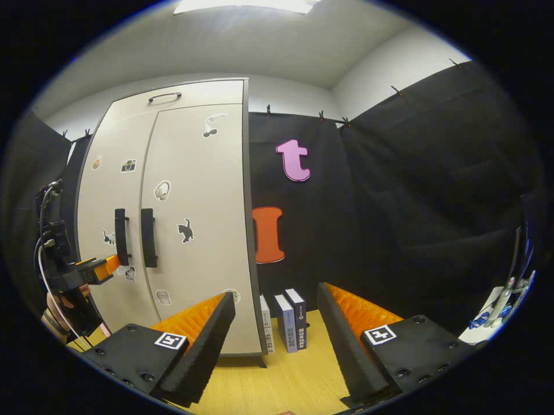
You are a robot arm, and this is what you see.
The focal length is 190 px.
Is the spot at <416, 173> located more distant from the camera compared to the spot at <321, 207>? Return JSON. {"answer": false}
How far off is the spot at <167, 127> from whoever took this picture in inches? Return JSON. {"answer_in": 14.9}
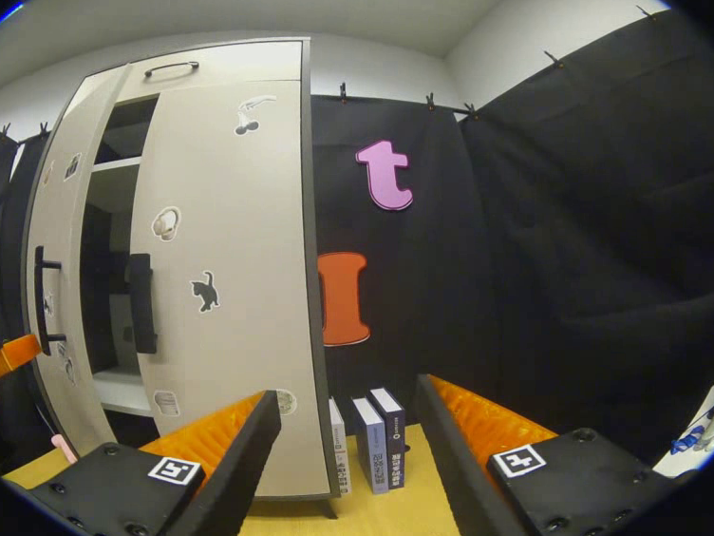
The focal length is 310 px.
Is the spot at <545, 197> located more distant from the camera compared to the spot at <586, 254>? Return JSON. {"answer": true}
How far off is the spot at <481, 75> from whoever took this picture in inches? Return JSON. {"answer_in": 69.2}
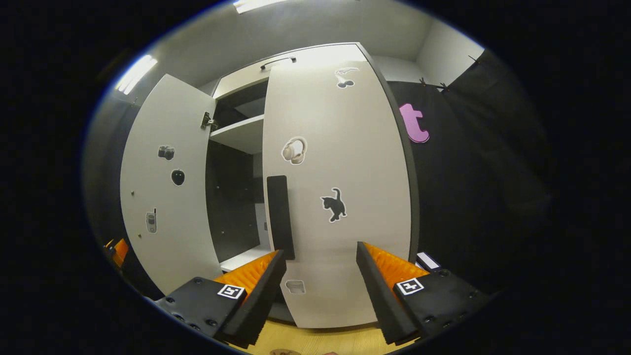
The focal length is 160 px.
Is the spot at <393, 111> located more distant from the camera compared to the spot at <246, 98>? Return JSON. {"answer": false}
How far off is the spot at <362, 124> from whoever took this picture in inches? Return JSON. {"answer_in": 9.8}
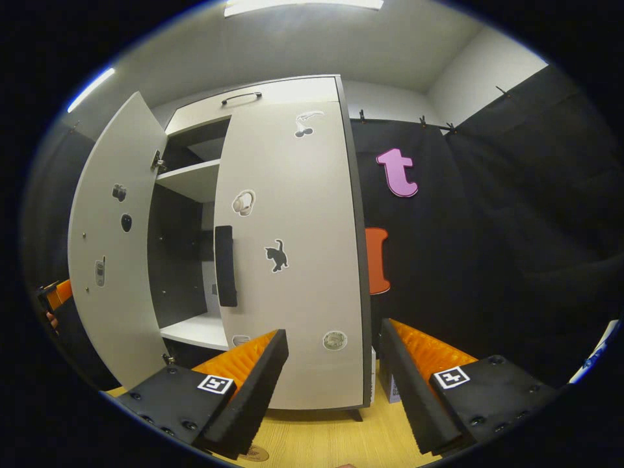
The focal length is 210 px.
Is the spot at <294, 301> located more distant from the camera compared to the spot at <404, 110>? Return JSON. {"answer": false}
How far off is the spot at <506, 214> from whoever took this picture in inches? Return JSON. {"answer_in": 25.8}
